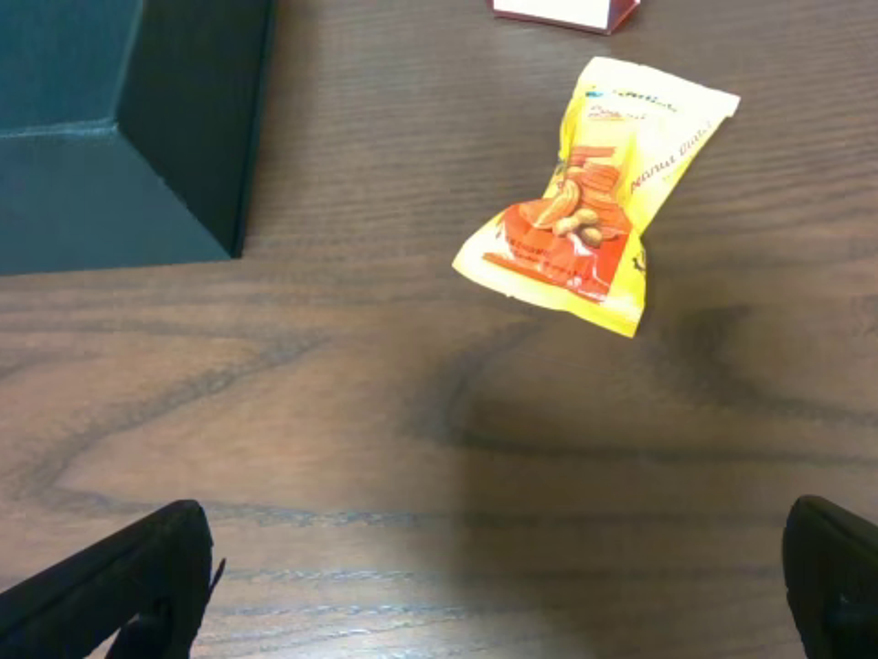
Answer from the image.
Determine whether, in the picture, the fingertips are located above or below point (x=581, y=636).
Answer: above
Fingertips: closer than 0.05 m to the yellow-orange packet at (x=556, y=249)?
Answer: nope
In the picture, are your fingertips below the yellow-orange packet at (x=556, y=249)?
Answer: yep
